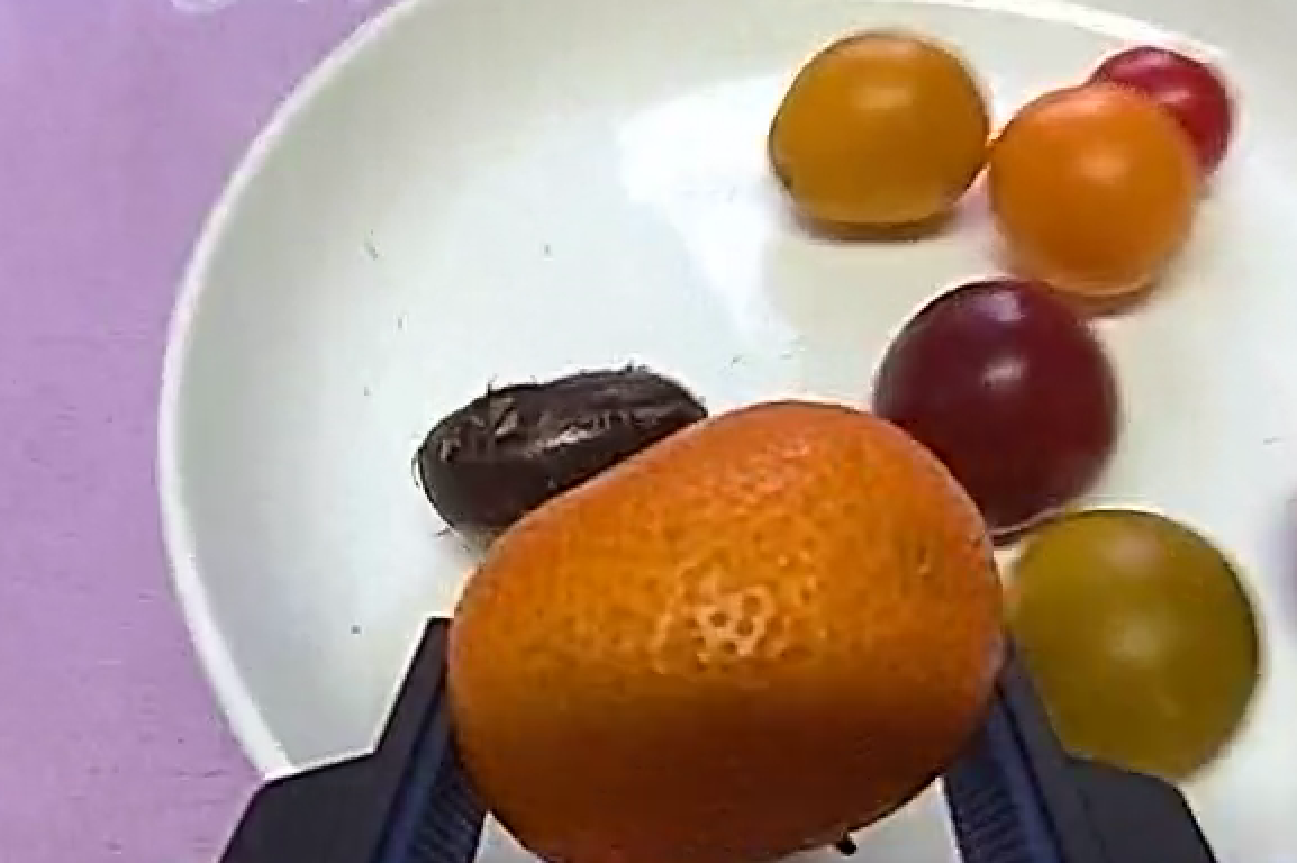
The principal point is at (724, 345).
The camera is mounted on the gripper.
### If the camera's axes are x right, y down, z forward, what are the coordinates of the tangerine relative to the camera, in millimeters?
(1, 22, 92)

